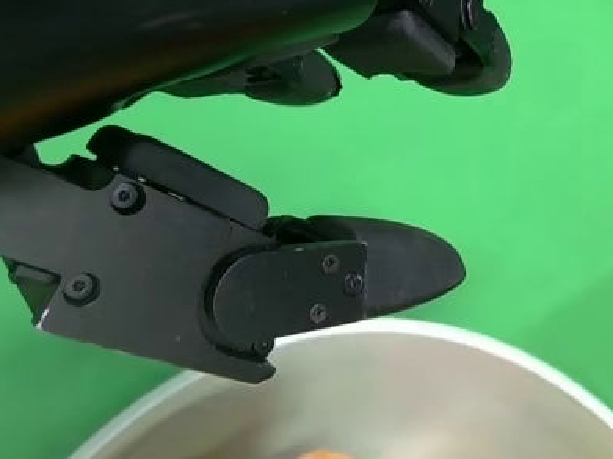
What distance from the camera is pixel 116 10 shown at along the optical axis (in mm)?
71

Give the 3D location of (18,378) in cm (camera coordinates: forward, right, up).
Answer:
(25.9, -11.0, -5.7)

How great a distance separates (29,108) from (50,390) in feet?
0.70

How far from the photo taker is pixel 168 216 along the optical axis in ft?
0.34

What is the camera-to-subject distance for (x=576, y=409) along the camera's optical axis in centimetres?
18.3

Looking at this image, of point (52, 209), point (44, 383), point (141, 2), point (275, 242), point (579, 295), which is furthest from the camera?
point (579, 295)

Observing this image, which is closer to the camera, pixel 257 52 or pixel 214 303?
pixel 257 52

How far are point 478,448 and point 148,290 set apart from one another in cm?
15.7

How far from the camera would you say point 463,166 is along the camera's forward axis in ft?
1.08

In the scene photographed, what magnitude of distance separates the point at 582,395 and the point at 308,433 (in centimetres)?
9.3

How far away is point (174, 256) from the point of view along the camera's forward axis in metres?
0.11

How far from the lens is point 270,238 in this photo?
0.12 meters

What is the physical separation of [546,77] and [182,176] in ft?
1.05

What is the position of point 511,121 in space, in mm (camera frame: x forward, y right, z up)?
(348, 121, 64)

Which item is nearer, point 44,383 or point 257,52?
point 257,52

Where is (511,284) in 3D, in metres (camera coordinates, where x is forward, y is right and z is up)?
(0.300, 0.102, -0.028)

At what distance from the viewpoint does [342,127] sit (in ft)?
1.08

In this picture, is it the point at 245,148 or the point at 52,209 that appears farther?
the point at 245,148

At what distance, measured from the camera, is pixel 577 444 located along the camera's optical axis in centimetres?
18.9

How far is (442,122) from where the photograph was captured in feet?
1.12

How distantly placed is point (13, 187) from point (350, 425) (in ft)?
0.54

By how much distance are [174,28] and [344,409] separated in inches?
6.68

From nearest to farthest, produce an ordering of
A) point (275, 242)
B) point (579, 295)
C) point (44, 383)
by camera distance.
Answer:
point (275, 242) < point (44, 383) < point (579, 295)
